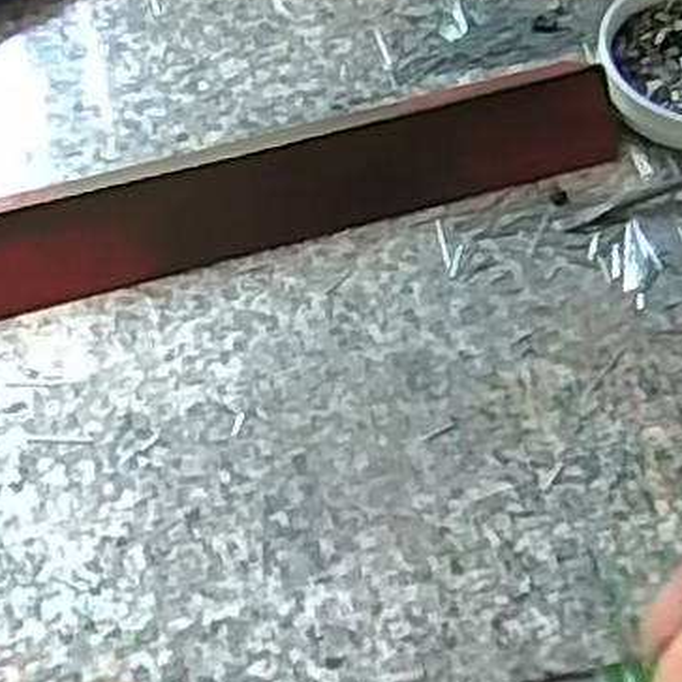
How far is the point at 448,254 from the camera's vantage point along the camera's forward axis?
16.21 inches

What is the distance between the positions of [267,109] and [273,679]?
0.212m

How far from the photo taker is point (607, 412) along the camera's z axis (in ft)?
1.255

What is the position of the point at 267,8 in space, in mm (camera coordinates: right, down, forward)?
(-31, -139, 470)

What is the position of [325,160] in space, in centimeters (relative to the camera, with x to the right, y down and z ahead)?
(-0.5, -6.5, 41.4)

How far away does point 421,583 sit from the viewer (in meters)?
0.355

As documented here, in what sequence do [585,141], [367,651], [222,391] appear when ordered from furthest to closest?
[585,141] > [222,391] > [367,651]

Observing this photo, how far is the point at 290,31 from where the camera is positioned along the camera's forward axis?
463 mm

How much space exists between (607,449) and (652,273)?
70 millimetres

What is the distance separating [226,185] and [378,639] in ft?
0.532

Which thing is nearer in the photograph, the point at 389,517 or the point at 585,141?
the point at 389,517

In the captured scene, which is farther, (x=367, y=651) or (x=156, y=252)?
(x=156, y=252)

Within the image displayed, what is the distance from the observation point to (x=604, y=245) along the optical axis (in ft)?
1.352

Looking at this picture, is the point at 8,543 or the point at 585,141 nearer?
the point at 8,543

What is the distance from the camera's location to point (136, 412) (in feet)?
1.246

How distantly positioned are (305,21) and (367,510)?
0.690 feet

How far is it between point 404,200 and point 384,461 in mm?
101

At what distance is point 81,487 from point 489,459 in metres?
0.129

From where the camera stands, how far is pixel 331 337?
39.5cm

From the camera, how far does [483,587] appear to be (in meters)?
0.355

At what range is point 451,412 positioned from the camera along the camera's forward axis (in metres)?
0.382

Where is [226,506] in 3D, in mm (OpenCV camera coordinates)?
(-36, 51, 365)

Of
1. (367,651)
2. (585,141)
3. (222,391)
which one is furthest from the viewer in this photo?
(585,141)
